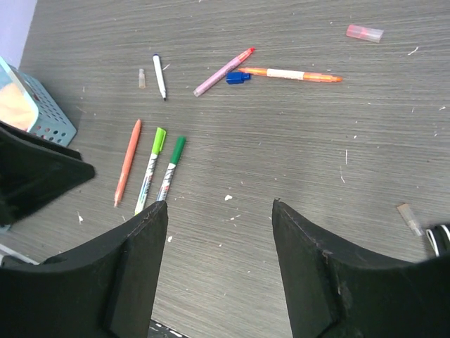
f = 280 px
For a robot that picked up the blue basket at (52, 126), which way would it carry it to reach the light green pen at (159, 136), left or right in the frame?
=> Right.
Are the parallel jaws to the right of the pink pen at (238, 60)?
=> No.
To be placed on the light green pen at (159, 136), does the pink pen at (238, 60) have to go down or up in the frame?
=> Down.
